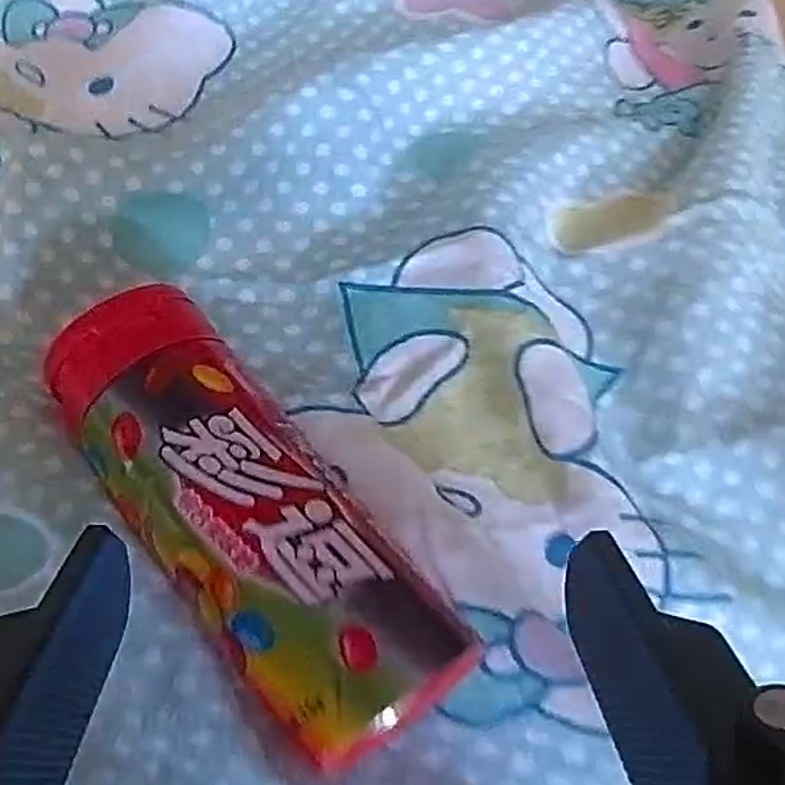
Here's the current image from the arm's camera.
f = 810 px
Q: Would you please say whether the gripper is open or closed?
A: The gripper is open.
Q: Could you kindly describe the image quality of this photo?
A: Somewhat soft and grainy.
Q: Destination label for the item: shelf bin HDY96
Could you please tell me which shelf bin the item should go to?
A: The item should go to shelf bin HDY96.
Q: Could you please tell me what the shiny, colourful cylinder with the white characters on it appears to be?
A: It appears to be a tube of candy.
Q: I'm curious how wide the red-capped candy tube @ x=257, y=520 is. In metres, please. Return JSON.
A: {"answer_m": 0.032}
